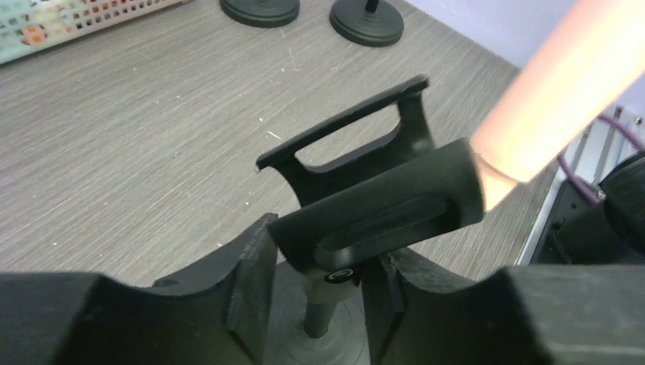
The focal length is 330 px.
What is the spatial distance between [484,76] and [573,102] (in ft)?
1.33

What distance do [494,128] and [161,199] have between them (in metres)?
0.26

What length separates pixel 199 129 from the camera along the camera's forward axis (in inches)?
13.03

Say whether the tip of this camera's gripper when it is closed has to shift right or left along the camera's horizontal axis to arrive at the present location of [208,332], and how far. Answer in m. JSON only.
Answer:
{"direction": "left", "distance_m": 0.020}

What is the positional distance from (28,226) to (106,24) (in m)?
0.24

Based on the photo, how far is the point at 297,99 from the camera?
1.240 feet

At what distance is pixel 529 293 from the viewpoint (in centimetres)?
3.5

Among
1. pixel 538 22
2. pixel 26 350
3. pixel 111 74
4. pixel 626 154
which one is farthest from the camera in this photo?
pixel 538 22

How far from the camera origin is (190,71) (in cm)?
37.2

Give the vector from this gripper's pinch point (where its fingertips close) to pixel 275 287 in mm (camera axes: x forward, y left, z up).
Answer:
(110, 34, -63)

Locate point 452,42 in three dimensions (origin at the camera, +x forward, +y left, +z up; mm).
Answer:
(506, -202, 219)

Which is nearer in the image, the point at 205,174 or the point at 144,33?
the point at 205,174

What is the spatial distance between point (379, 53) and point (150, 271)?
385 millimetres

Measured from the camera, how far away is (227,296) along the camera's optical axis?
0.08m

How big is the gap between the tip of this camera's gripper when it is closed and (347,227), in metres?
0.05

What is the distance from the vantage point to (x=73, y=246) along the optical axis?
9.82 inches

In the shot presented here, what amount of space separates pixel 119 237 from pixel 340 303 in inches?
7.22

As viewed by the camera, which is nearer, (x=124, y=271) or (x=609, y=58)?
(x=609, y=58)

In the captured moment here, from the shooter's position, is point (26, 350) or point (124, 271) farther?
point (124, 271)

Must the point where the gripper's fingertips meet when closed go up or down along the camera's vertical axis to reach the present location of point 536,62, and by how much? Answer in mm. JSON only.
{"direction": "up", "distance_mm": 64}

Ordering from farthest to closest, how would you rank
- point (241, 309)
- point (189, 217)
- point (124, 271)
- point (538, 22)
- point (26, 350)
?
point (538, 22), point (189, 217), point (124, 271), point (241, 309), point (26, 350)

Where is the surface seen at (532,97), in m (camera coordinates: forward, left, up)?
(0.123, -0.079, 0.033)

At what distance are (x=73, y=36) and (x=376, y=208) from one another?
0.42 m

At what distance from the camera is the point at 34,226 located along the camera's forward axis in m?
0.25

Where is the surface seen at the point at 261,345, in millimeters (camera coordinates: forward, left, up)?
(121, 23, -60)

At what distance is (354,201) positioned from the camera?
94mm

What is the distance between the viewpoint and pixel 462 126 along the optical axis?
15.92 inches
